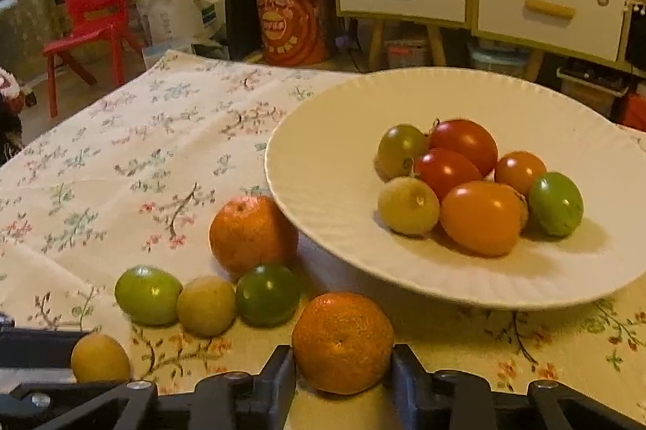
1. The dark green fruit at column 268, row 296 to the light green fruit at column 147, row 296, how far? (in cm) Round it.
6 cm.
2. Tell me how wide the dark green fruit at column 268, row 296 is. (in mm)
29 mm.
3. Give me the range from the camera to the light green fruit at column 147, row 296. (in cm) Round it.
19 cm.
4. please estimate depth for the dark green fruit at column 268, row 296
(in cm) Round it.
18 cm.
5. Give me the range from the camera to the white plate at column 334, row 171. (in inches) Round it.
9 in.
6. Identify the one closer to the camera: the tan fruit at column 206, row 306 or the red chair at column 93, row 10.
The tan fruit.
